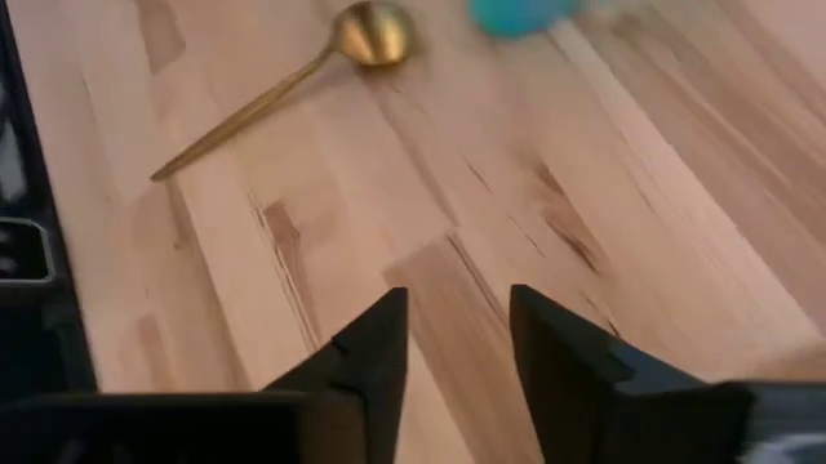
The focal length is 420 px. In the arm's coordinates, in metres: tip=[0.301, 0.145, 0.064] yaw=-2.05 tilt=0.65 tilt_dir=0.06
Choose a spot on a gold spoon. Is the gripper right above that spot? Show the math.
Gold spoon: at (371, 38)
Going straight down, the gripper lands at: (508, 305)
Offset right in the image ≈ -0.062 m
Offset up in the image ≈ 0.132 m
Image right, in the arm's axes = (cos(yaw), sin(yaw)) = (cos(-2.05), sin(-2.05)) = (-0.461, -0.887)
Image up, in the arm's axes = (-sin(yaw), cos(yaw)) = (0.887, -0.461)
Move = offset right * image right + offset up * image up = -0.062 * (-0.461, -0.887) + 0.132 * (0.887, -0.461) = (0.146, -0.006) m
Goal = tip + move = (0.301, 0.145) + (0.146, -0.006) = (0.447, 0.139) m
Length of the move = sqrt(0.146^2 + (-0.006)^2) = 0.146 m
Lined up (within 0.02 m)? 0.146 >= 0.02, so no
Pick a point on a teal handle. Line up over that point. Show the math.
Teal handle: at (511, 18)
Going straight down, the gripper lands at: (508, 305)
Offset right in the image ≈ 0.007 m
Offset up in the image ≈ 0.129 m
Image right, in the arm's axes = (cos(yaw), sin(yaw)) = (cos(-2.05), sin(-2.05)) = (-0.461, -0.887)
Image up, in the arm's axes = (-sin(yaw), cos(yaw)) = (0.887, -0.461)
Move = offset right * image right + offset up * image up = 0.007 * (-0.461, -0.887) + 0.129 * (0.887, -0.461) = (0.111, -0.066) m
Goal = tip + move = (0.301, 0.145) + (0.111, -0.066) = (0.412, 0.079) m
Length of the move = sqrt(0.111^2 + (-0.066)^2) = 0.129 m
Lined up before the move (within 0.02 m)? 0.129 >= 0.02, so no
